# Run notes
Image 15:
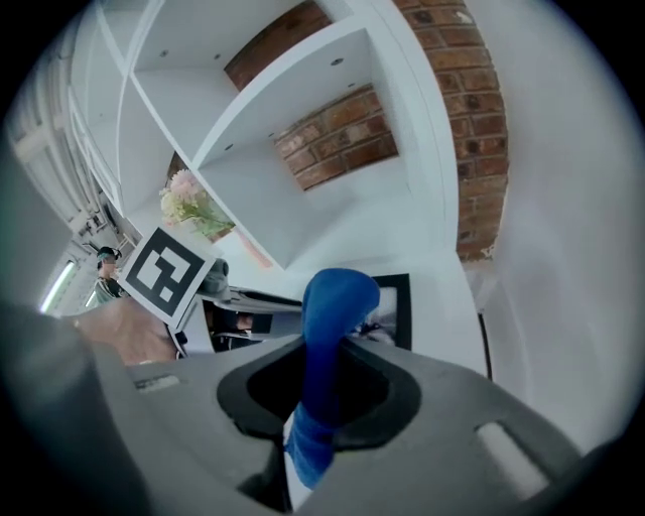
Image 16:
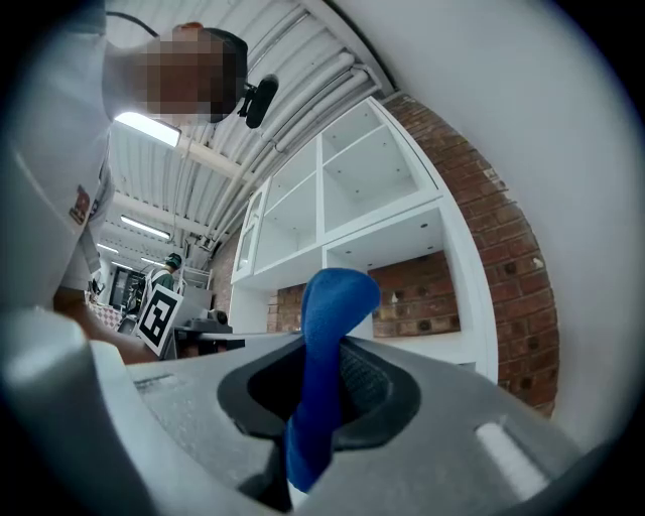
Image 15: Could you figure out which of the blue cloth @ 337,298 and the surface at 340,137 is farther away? surface at 340,137
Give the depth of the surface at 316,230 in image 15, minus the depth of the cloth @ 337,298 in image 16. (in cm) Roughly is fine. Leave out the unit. 25
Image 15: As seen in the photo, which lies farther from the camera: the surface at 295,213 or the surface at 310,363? surface at 295,213
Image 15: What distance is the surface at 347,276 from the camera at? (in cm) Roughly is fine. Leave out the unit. 12
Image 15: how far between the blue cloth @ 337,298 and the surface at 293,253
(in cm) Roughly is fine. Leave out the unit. 23
